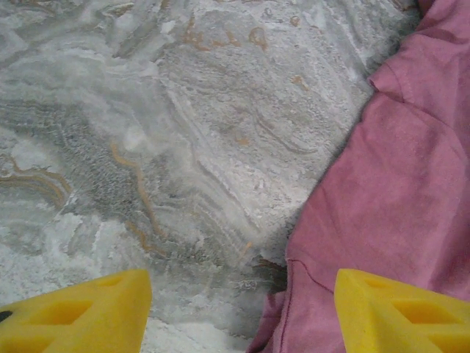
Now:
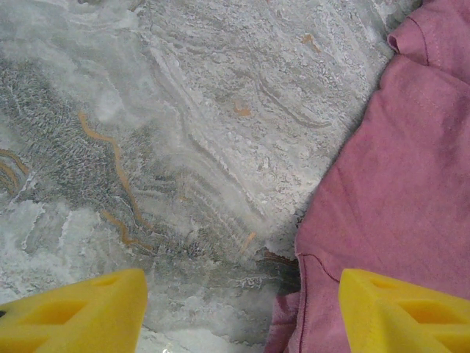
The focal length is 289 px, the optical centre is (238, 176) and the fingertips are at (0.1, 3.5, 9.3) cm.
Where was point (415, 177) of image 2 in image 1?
[390, 197]
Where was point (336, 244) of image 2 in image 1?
[320, 252]
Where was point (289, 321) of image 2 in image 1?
[275, 315]
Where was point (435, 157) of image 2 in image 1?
[409, 180]
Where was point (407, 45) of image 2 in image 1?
[385, 85]
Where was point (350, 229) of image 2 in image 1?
[332, 240]
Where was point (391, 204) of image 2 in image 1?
[368, 220]
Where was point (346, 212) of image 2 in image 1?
[329, 225]
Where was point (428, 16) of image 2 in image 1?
[401, 63]
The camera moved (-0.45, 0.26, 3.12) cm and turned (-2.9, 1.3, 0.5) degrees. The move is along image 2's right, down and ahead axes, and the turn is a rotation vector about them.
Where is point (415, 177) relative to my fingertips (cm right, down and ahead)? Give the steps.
In image 1: (390, 197)
Lens distortion: small
Corrected for the turn = (390, 197) rotated by (2.9, -1.3, -0.5) degrees = (382, 181)
Disparity in x = 382 − 415 = -33 px
Pixels from centre = 382 − 238 = 144 px
Depth = (focal length × move right − pixels from centre × move ahead) / disparity = (289 × (-0.45) − 144 × 3.12) / (-33) = (-130.05 − 449.28) / (-33) = -579.33 / (-33) = 17.6 cm
Right of the camera = (x − centre x) × depth / focal length = (415 − 238) × 17.6 / 289 = 10.8 cm
Down from the camera = (y − centre y) × depth / focal length = (177 − 176) × 17.6 / 289 = 0.1 cm
From the fingertips = (right, down, depth) − fingertips = (10.8, 0.1, 17.6) − (0.1, 3.5, 9.3) = (10.7, -3.4, 8.3) cm
Would closing now pinch that exact spot? no
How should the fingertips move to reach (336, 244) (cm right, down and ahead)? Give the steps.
In image 1: (320, 252)
Lens distortion: small
Corrected for the turn = (320, 252) rotated by (2.9, -1.3, -0.5) degrees = (313, 235)
Disparity in x = 313 − 336 = -23 px
Pixels from centre = 313 − 238 = 75 px
Depth = (focal length × move right − pixels from centre × move ahead) / disparity = (289 × (-0.45) − 75 × 3.12) / (-23) = (-130.05 − 234) / (-23) = -364.05 / (-23) = 15.8 cm
Right of the camera = (x − centre x) × depth / focal length = (336 − 238) × 15.8 / 289 = 5.4 cm
Down from the camera = (y − centre y) × depth / focal length = (244 − 176) × 15.8 / 289 = 3.7 cm
From the fingertips = (right, down, depth) − fingertips = (5.4, 3.7, 15.8) − (0.1, 3.5, 9.3) = (5.3, 0.2, 6.5) cm
Would closing now pinch that exact spot? no
